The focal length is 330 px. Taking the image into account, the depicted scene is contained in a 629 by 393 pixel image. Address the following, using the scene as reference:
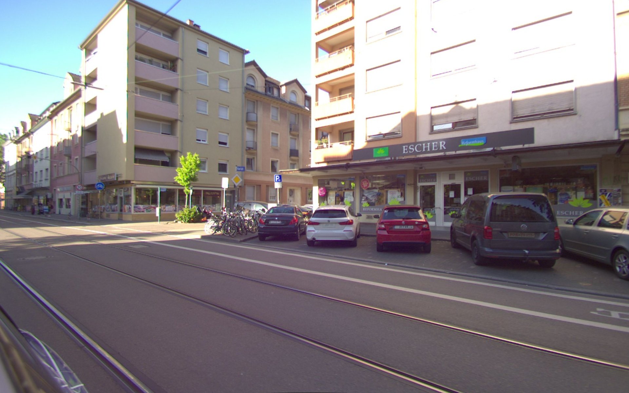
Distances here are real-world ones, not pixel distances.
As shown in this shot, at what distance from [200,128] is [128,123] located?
6.54 metres

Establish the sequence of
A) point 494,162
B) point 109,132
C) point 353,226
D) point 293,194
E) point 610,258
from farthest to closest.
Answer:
point 293,194 > point 109,132 > point 494,162 > point 353,226 > point 610,258

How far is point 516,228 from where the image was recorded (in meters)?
7.54

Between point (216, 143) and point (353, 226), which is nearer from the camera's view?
point (353, 226)

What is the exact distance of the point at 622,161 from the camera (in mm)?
12211

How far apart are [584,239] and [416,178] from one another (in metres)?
9.70

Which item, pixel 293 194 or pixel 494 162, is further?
pixel 293 194

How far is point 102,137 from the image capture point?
30.1 meters

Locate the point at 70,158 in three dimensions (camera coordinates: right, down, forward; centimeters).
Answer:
(-2993, -447, 4089)

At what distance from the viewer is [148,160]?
29208mm

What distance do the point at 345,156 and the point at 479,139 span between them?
786cm

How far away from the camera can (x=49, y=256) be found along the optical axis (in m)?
9.21

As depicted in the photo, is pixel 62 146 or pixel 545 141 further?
pixel 62 146

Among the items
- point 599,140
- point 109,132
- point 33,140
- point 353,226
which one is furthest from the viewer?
point 33,140

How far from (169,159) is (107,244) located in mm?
19754

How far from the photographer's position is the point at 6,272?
7.29 m

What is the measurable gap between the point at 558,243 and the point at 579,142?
6.36m

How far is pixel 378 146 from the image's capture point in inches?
731

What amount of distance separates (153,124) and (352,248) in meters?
25.4

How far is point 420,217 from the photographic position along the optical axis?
9656 millimetres

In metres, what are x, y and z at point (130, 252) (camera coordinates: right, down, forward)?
(-5.71, 1.76, 10.40)

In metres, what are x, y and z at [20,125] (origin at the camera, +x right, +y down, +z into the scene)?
(-56.80, -13.36, 64.30)

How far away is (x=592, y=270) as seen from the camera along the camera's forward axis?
24.6 ft
